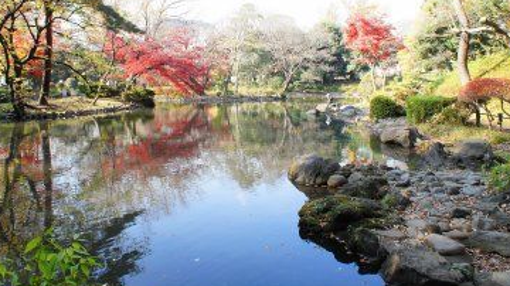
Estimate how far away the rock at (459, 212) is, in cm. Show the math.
Opposite edges: (450, 212), (471, 212)
Actual span ≈ 30.2 cm
Span in pixels = 471 - 450 = 21 px
Focal length ≈ 420 px
Depth = focal length · actual span / span in pixels = 420 · 30.2 / 21 = 604.0 cm
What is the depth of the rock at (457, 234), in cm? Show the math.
Opposite edges: (443, 233), (469, 236)
Actual span ≈ 31.8 cm
Span in pixels = √((469 - 443)² + (236 - 233)²) = 26 px
Depth = focal length · actual span / span in pixels = 420 · 31.8 / 26 = 513.7 cm
